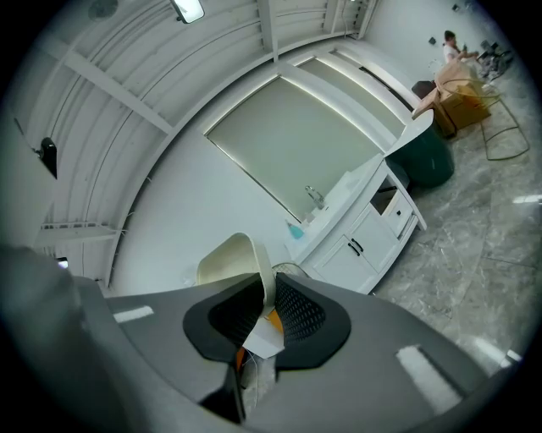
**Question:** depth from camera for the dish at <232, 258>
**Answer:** 140 millimeters

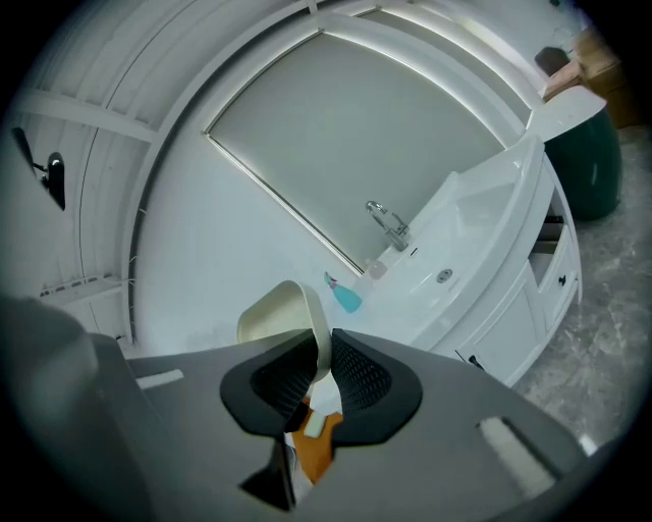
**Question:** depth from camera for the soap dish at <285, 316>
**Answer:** 138 millimeters

